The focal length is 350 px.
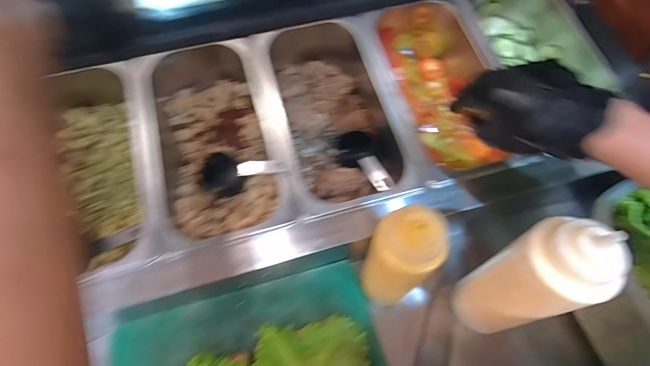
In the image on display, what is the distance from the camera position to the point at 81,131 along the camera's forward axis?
55.1cm

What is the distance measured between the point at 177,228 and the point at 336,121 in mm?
288

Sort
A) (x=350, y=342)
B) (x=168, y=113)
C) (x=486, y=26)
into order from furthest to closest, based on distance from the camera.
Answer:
1. (x=486, y=26)
2. (x=168, y=113)
3. (x=350, y=342)

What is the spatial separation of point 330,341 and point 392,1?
0.575 meters

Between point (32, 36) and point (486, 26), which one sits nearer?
point (32, 36)

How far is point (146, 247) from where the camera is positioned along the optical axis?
1.406 ft

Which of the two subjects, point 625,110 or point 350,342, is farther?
point 350,342

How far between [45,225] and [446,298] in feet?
1.535

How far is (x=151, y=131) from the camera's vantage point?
1.564 feet

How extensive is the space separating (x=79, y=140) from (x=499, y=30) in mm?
754

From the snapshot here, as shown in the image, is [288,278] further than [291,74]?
No

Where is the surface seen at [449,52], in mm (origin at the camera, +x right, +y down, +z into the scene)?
(220, -230, 622)

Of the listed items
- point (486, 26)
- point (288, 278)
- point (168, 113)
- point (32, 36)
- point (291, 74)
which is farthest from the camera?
point (486, 26)

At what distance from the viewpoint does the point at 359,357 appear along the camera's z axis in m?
0.420

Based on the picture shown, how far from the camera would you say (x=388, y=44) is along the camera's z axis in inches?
26.10

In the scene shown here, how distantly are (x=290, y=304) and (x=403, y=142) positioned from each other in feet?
0.882

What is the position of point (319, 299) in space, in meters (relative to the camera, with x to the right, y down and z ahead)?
(-0.008, 0.158, 0.479)

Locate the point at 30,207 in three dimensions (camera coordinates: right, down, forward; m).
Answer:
(-0.105, 0.009, 0.125)

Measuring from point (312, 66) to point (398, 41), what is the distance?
0.179 meters

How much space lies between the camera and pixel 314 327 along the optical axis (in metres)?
0.435

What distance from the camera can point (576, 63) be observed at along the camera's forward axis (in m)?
0.578

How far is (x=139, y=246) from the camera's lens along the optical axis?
427mm

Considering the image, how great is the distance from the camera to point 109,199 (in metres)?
0.514
